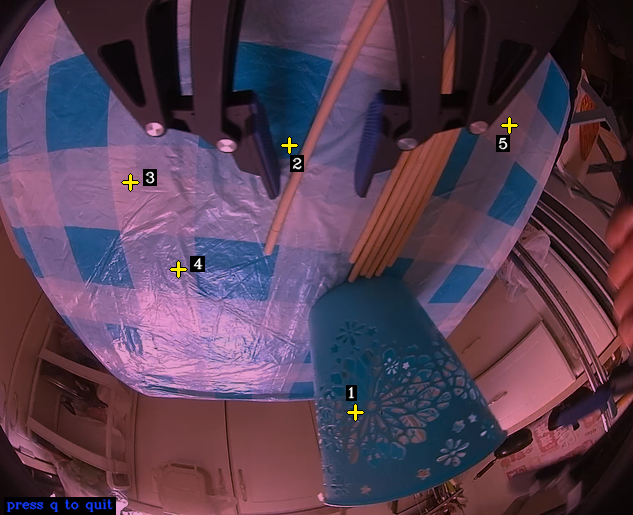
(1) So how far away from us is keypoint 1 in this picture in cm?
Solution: Around 11.5 cm
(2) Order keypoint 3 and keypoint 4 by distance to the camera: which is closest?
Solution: Keypoint 3
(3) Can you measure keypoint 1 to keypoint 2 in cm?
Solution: Around 15.0 cm
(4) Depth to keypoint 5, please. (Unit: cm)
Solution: Around 12.1 cm
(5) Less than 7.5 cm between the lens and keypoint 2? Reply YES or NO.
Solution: NO
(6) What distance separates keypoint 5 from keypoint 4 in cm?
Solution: Around 26.4 cm
